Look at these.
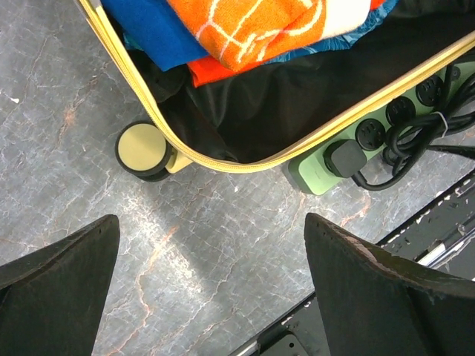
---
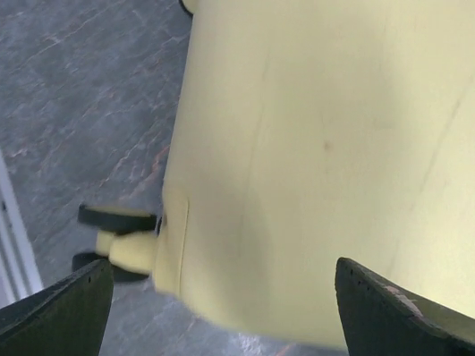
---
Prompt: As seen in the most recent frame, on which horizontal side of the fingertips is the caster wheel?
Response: left

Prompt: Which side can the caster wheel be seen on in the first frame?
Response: left

